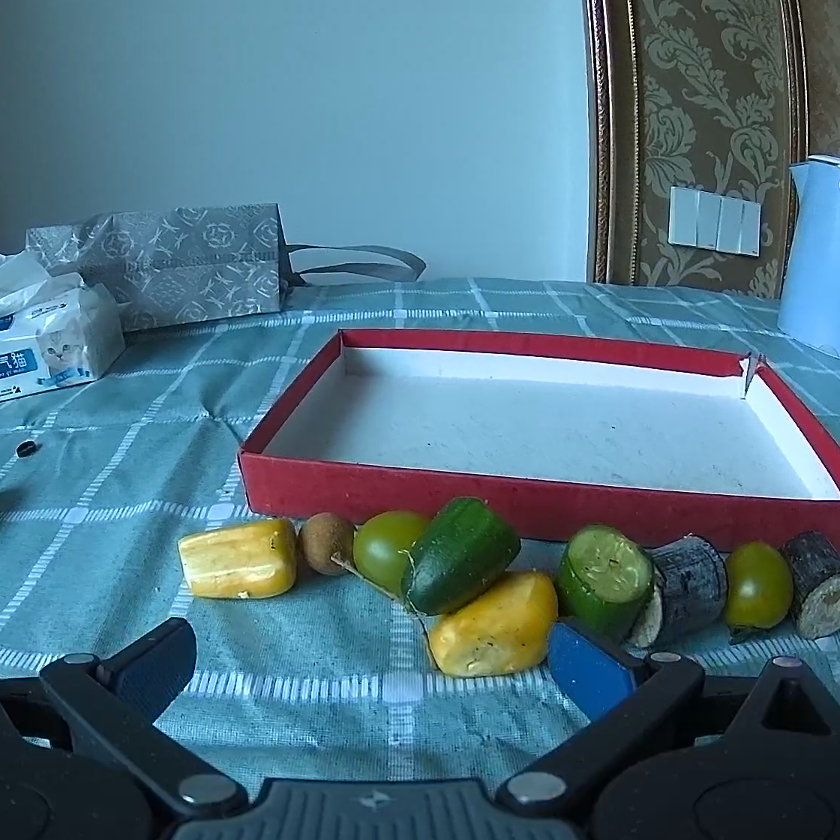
Prompt: If someone wrongly assumed the yellow fruit chunk and the tissue pack were equally far from the camera, would they underestimate or overestimate how big the tissue pack is compared with the yellow fruit chunk?
Response: underestimate

Prompt: To widen the gap between the tissue pack and the green tomato at column 385, row 549 by nudging only the green tomato at column 385, row 549, which side of the green tomato at column 385, row 549 do you touch, left or right, in the camera's view?
Response: left

Prompt: If the tissue pack were slid straight up to the top edge of the photo, would it still be in the left half?
Response: yes

Prompt: Sweeping the yellow fruit chunk away from the small brown longan-like fruit at column 325, row 543 means moving it which way in the image, left or right?
Response: right

Prompt: If this photo were rotated 180 degrees, would the dark sugarcane segment end up right of centre?
Response: no

Prompt: If the small brown longan-like fruit at column 325, row 543 and the tissue pack swapped places, would the small brown longan-like fruit at column 325, row 543 end up closer to the camera than it is now?
Response: no

